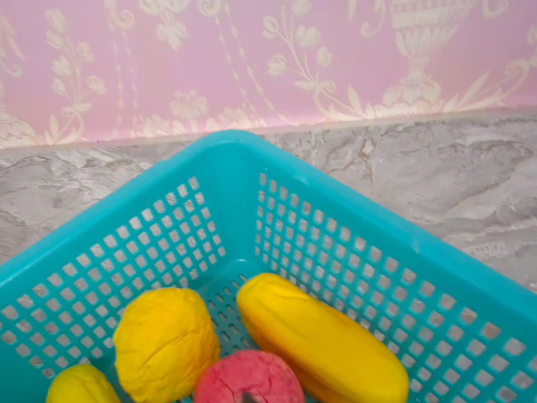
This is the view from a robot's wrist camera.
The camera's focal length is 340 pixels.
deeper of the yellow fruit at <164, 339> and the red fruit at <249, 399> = The yellow fruit.
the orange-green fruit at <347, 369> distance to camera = 21.1 centimeters.
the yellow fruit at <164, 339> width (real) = 7.0 centimeters.
